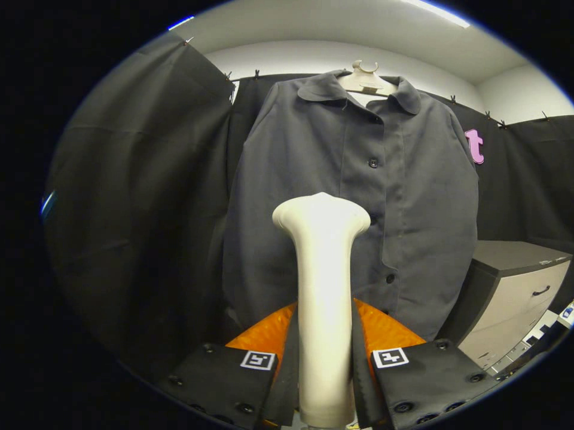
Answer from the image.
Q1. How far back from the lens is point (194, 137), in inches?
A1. Looks like 31.6 inches.

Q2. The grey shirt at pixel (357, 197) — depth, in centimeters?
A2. I'd estimate 28.4 centimeters.

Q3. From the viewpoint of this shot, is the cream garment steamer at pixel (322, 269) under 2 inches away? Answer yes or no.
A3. No.

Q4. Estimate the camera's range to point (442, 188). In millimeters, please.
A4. It's roughly 260 millimeters from the lens.

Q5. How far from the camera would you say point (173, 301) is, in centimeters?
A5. Its depth is about 64.7 centimeters.

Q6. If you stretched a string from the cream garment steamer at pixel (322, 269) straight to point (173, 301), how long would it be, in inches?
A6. Close to 32.5 inches.

